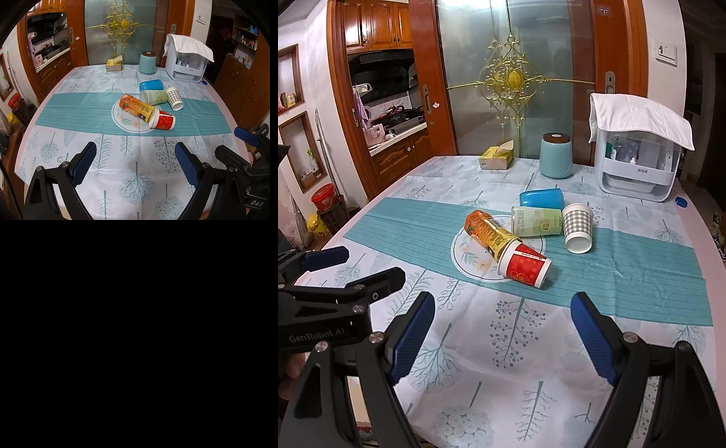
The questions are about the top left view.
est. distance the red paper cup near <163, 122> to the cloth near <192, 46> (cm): 49
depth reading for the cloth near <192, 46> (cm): 43
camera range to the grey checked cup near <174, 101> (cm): 40
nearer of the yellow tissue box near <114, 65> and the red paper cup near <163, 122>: red paper cup
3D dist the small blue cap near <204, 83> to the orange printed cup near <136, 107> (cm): 66
